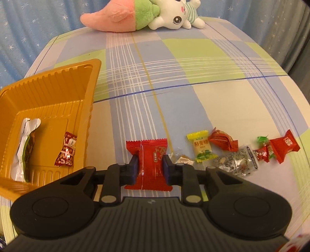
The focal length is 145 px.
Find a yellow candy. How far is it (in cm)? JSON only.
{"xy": [201, 148], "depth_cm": 18.1}
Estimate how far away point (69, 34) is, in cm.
42.3
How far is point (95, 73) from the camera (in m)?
0.18
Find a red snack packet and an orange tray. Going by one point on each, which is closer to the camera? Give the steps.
Red snack packet: pixel (149, 165), depth ≈ 14.4 cm
Orange tray: pixel (57, 85), depth ≈ 20.8 cm
Depths: 14.4 < 20.8
Closer to the camera: red snack packet
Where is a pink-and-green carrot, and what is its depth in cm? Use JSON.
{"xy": [143, 15], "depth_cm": 30.5}
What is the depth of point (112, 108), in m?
0.23
